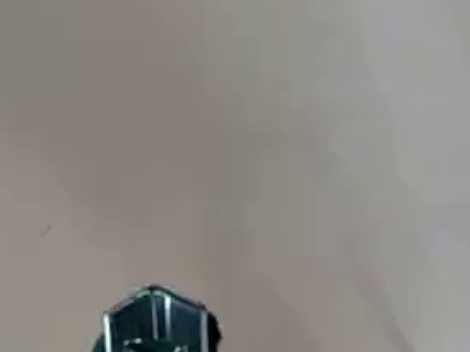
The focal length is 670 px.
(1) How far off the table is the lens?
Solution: approx. 437 millimeters
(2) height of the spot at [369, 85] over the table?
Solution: approx. 0 millimeters
